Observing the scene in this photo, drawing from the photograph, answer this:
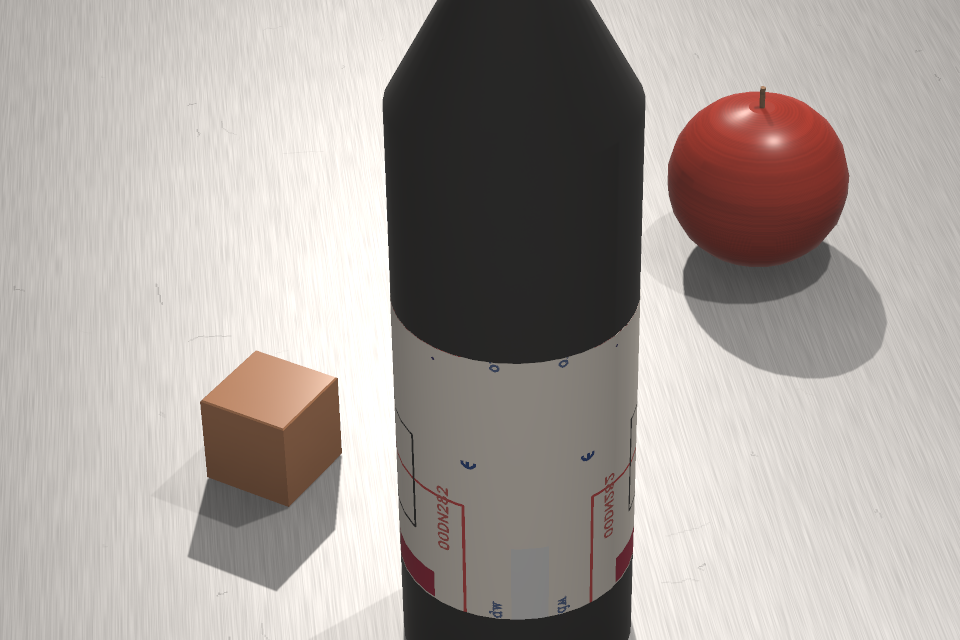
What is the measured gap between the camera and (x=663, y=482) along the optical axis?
1048 mm

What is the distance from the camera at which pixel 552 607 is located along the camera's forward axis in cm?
91.9

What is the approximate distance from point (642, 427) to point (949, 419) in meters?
0.13

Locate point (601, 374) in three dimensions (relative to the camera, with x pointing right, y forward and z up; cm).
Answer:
(4.2, 87.0, -1.9)

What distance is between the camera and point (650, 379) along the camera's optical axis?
1106mm

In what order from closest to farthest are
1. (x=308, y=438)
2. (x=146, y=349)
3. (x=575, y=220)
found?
(x=575, y=220) < (x=308, y=438) < (x=146, y=349)

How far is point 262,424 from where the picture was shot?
40.10 inches

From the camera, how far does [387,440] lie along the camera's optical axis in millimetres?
1073

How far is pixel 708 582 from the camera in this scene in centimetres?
99.6

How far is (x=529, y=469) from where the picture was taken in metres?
0.88

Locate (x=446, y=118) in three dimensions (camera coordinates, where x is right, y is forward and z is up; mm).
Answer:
(-11, 814, 65)

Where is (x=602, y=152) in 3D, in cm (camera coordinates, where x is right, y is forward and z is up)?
(4.0, 81.8, 5.4)

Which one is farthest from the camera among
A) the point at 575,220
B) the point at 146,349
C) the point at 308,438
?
the point at 146,349

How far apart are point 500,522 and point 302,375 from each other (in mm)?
176

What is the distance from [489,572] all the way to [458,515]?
0.03 m

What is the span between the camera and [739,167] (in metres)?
1.13

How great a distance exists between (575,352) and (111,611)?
0.24 m

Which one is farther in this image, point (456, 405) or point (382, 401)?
point (382, 401)

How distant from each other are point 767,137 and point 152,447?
12.03 inches

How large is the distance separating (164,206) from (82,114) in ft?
0.34

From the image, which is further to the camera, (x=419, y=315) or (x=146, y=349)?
(x=146, y=349)

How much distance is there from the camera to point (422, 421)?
2.910 feet

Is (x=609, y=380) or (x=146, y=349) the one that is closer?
(x=609, y=380)
